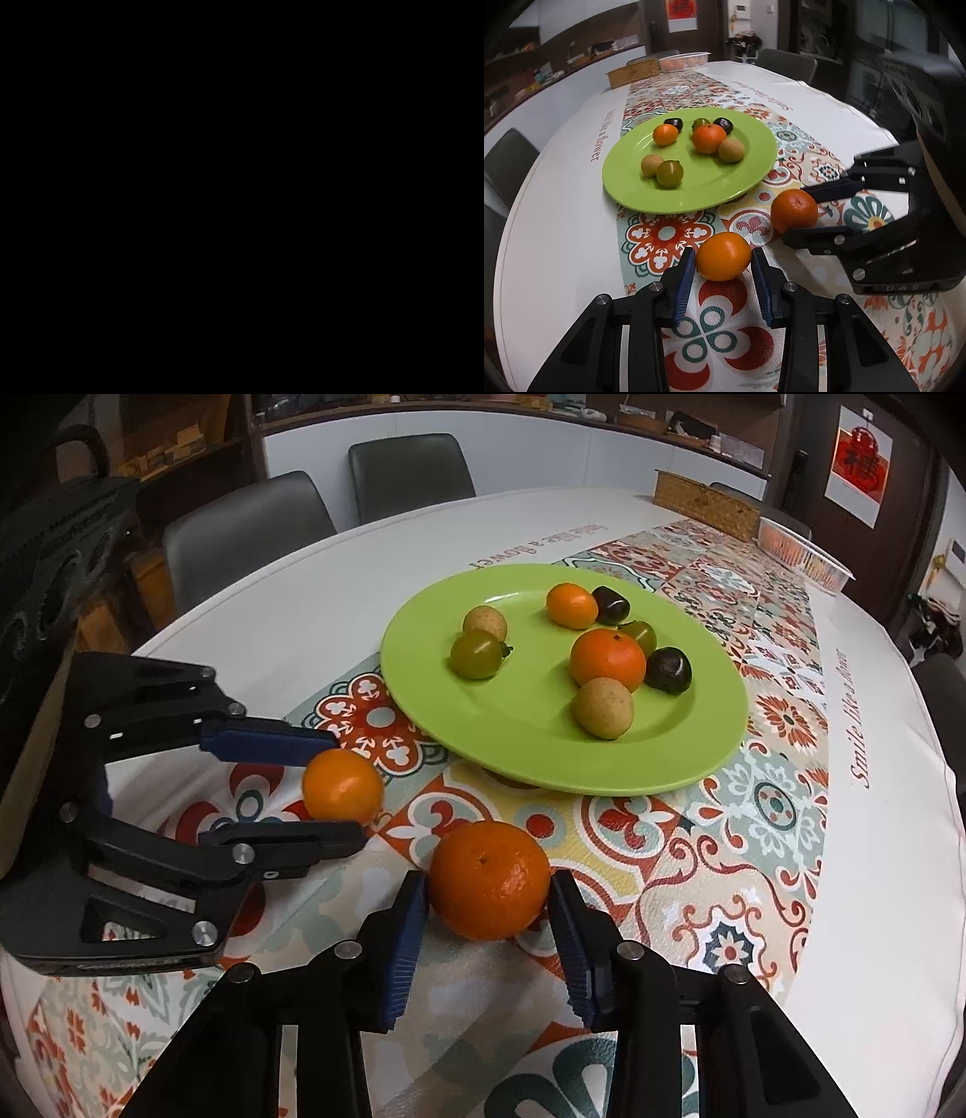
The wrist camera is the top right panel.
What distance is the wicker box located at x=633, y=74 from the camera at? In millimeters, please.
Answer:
~643 millimeters
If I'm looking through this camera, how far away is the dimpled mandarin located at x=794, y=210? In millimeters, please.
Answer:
~131 millimeters
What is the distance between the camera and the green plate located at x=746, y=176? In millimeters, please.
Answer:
~174 millimeters
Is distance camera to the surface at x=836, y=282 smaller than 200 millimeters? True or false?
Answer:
true
